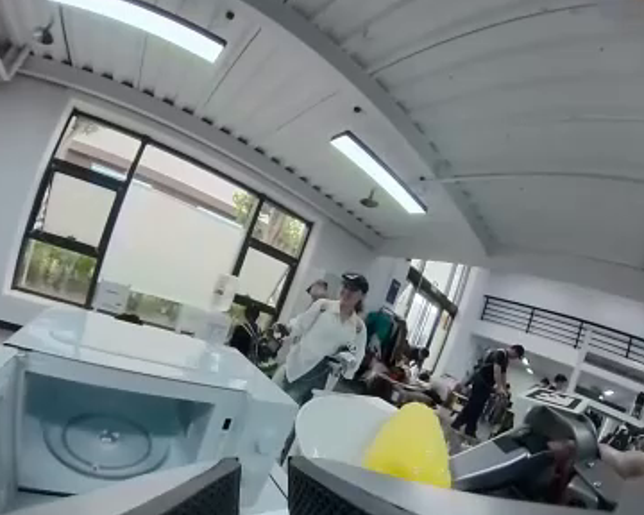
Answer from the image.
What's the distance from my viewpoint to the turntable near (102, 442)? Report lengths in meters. approx. 0.314 m
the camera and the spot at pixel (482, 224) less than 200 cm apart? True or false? false
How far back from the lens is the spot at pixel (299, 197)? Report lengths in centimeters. approx. 377.9 cm
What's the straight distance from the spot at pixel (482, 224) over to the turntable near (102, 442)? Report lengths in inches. approx. 141.0 in
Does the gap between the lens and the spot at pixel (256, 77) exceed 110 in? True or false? false
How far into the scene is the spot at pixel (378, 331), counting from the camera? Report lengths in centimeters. approx. 454.4 cm
